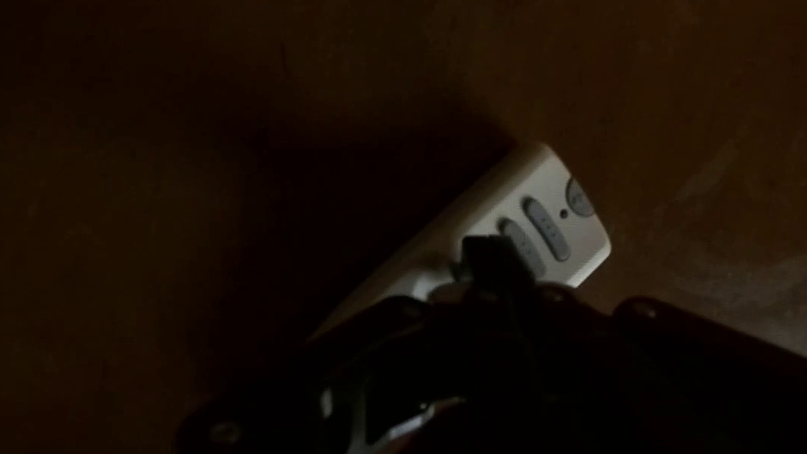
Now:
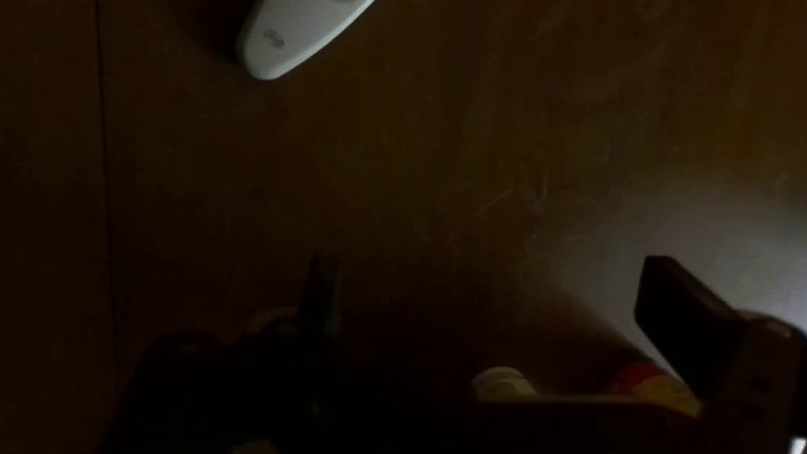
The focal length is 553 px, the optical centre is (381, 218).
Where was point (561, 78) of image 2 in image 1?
[709, 260]
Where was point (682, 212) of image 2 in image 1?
out of view
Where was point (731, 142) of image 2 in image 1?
out of view
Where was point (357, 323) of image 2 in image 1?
out of view
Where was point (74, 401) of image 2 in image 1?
out of view
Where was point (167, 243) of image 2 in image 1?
out of view
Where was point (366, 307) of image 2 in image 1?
out of view
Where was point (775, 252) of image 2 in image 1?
out of view
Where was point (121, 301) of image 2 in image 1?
out of view
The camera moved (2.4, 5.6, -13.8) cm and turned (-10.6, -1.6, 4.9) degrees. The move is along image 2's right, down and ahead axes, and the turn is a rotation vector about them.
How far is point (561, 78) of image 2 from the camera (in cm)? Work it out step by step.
Same point in image 1: (709, 260)
Lens distortion: small
Without the rotation = (709, 260) rotated by (10.6, 1.6, -4.9) degrees = (731, 128)
Shift in x = 731 − 561 = 170 px
Pixels from centre = 731 − 381 = 350 px
Depth = (focal length × move right − pixels from centre × move ahead) ÷ shift = (553 × 2.4 − 350 × (-13.8)) ÷ 170 = (1327.2 − (-4830)) ÷ 170 = 6157.2 ÷ 170 = 36.2 cm
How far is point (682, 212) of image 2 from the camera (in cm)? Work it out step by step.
Same point in image 1: out of view, so can't triangulate
Depth ≈ 41.0 cm
